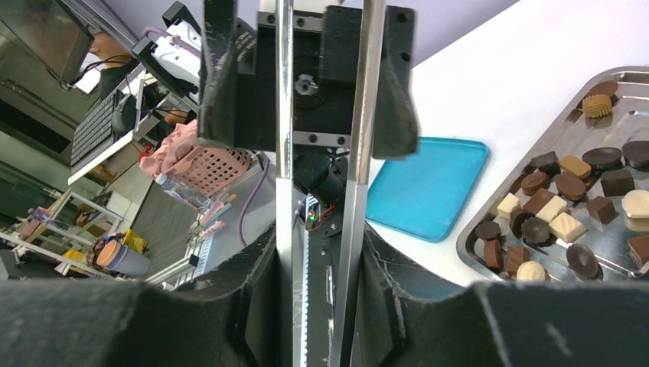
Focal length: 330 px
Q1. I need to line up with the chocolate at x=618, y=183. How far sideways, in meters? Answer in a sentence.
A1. Compared with the fingertips, the chocolate at x=618, y=183 sits off to the side by 0.329 meters to the right.

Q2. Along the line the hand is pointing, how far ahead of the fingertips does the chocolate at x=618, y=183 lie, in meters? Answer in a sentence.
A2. Moving straight along its axis, the tool tip reaches the level of the chocolate at x=618, y=183 after 0.149 meters.

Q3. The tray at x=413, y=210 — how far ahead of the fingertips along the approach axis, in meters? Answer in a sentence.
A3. Measured along the approach axis, the fingertips are short of the tray at x=413, y=210 by 0.227 meters.

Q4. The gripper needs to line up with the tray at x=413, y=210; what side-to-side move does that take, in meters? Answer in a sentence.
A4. The left-right offset of the tray at x=413, y=210 with respect to the end effector is 0.150 meters to the right.

